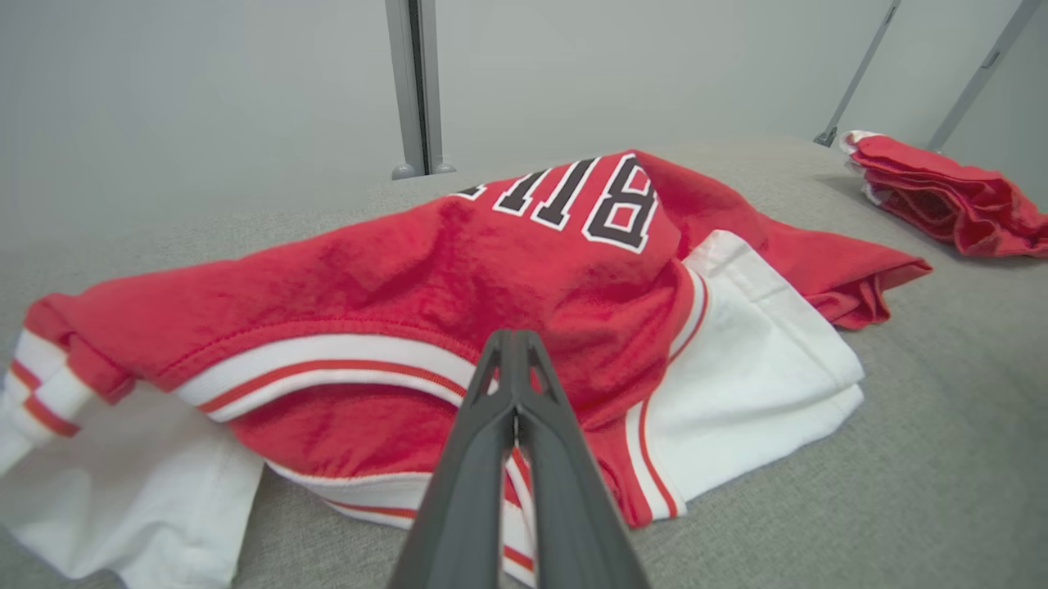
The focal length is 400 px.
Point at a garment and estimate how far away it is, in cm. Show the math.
Pixel: (959, 201)
Endpoints: (931, 236), (955, 162)
Size in the image = sqrt((955 - 931)**2 + (236 - 162)**2) = 78 px
True size ~ 6.5 cm
Distance = focal length * true size / size in the image = 400 * 6.5 / 78 = 33.3 cm
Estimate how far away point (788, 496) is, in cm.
17.0
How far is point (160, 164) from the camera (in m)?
0.53
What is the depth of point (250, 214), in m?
0.30
